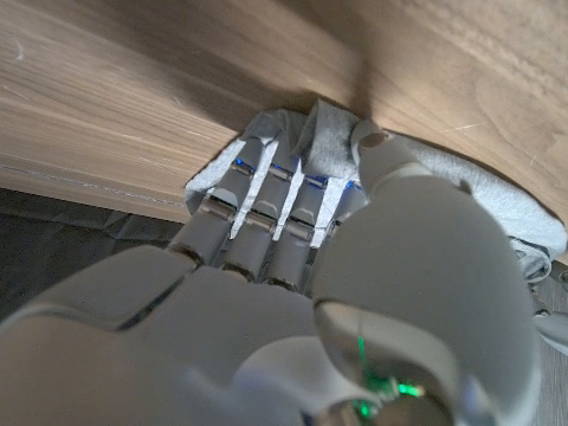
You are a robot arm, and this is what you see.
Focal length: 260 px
the point at (x=187, y=179)/the point at (x=544, y=63) closer to camera = The point at (x=544, y=63).
the point at (x=309, y=56) ↔ the point at (x=187, y=179) distance = 20.6 centimetres.
the point at (x=75, y=27) distance from viewpoint = 11.7 centimetres.
camera depth of the point at (x=347, y=70) = 11.1 centimetres.
